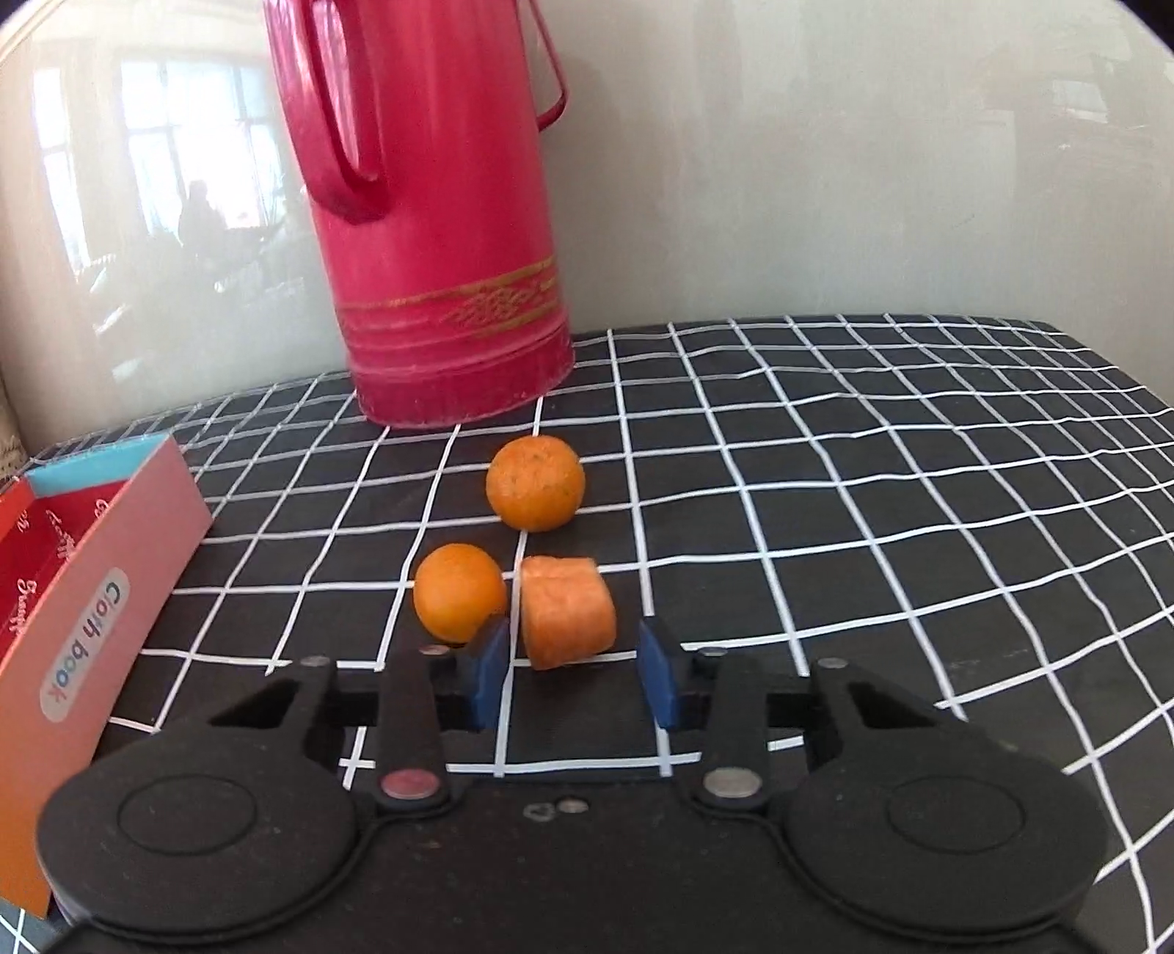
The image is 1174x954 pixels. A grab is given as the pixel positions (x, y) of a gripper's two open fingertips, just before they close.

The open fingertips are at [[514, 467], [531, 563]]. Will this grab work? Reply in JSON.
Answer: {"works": true}

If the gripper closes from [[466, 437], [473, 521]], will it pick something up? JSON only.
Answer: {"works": false, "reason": "slips"}

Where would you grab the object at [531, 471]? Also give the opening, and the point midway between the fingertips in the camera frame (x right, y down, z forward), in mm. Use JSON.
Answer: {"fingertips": [[456, 520], [603, 470]], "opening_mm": 66, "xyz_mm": [-18, -2, 229]}

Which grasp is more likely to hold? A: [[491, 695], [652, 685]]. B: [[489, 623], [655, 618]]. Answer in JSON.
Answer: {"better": "B", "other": "slips"}

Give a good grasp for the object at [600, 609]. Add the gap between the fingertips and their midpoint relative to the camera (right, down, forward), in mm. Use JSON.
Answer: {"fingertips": [[497, 637], [646, 626]], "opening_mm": 47, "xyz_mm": [-1, 42, 169]}

